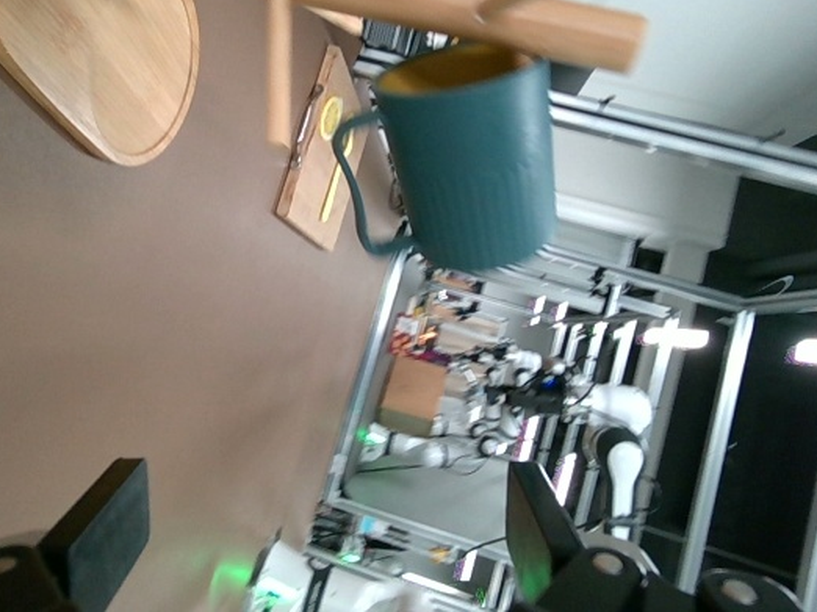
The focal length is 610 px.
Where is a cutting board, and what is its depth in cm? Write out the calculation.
Location: (307, 180)
Endpoints: (302, 234), (350, 73)
Size in the image = √((350 − 302)² + (234 − 73)²) = 168 px
Actual size ≈ 24.4 cm
Depth = focal length × actual size / size in the image = 610 × 24.4 / 168 = 88.6 cm
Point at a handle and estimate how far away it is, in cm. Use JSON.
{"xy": [401, 243], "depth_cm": 33.5}
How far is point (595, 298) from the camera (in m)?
1.992
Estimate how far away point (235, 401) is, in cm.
82.6
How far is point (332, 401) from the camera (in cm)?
173.6
